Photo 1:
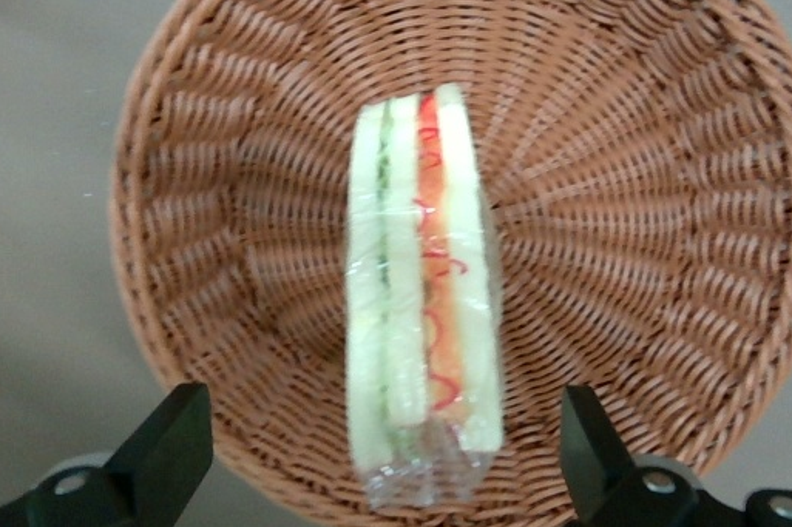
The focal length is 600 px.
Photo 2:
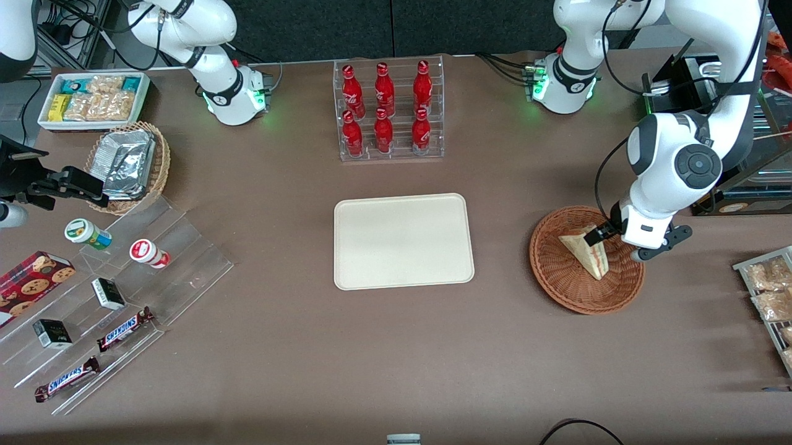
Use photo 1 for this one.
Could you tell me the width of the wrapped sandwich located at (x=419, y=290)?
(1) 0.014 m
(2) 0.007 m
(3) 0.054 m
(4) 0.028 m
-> (3)
